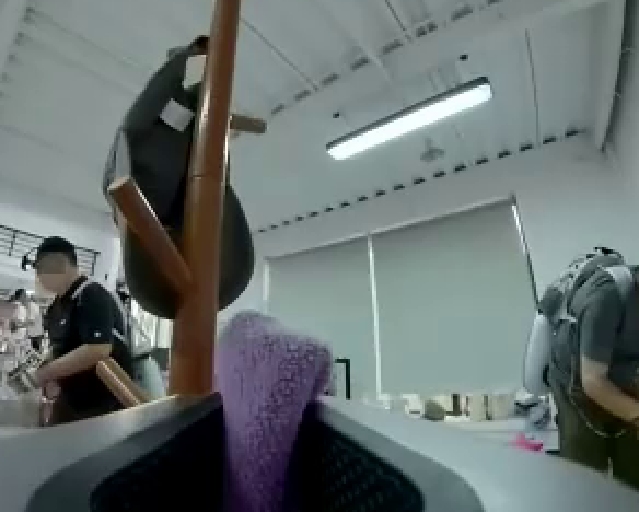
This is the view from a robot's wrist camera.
Please tell me whether point (510, 296) or point (357, 202) is farther from the camera. Tell me briefly. It's point (357, 202).
How far away from the viewer does point (379, 138) sit? Tell me briefly. The camera is 7.2 ft from point (379, 138).
How far is point (3, 86) from where the picture was taken? Tell me briefly. Roughly 5.3 ft from the viewpoint.
Straight-line distance, point (3, 86) to point (508, 88)? Tell me briefly. The distance is about 12.7 ft.
